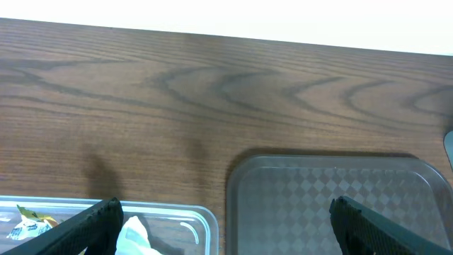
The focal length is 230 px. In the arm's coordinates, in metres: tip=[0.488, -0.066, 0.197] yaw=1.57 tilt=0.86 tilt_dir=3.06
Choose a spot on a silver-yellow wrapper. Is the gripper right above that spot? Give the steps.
Silver-yellow wrapper: pixel (25, 223)
Where the gripper would land: (210, 219)
Error right in the image ≈ -0.208 m
Error up in the image ≈ -0.007 m
Image right, in the arm's axes = (cos(yaw), sin(yaw)) = (cos(1.57), sin(1.57)) = (0.001, 1.000)
Image up, in the arm's axes = (-sin(yaw), cos(yaw)) = (-1.000, 0.001)
Move = error right * image right + error up * image up = -0.208 * (0.001, 1.000) + (-0.007) * (-1.000, 0.001) = (0.007, -0.208) m
Goal = tip + move = (0.488, -0.066) + (0.007, -0.208) = (0.495, -0.274) m
Distance to move = sqrt(0.007^2 + (-0.208)^2) = 0.208 m
Lined up (within 0.02 m)? 0.208 >= 0.02, so no
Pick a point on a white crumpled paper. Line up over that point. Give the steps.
White crumpled paper: pixel (134, 234)
Where the gripper would land: (210, 219)
Error right in the image ≈ -0.085 m
Error up in the image ≈ -0.018 m
Image right, in the arm's axes = (cos(yaw), sin(yaw)) = (cos(1.57), sin(1.57)) = (0.001, 1.000)
Image up, in the arm's axes = (-sin(yaw), cos(yaw)) = (-1.000, 0.001)
Move = error right * image right + error up * image up = -0.085 * (0.001, 1.000) + (-0.018) * (-1.000, 0.001) = (0.018, -0.085) m
Goal = tip + move = (0.488, -0.066) + (0.018, -0.085) = (0.506, -0.151) m
Distance to move = sqrt(0.018^2 + (-0.085)^2) = 0.087 m
Lined up before moving (within 0.02 m)? 0.087 >= 0.02, so no
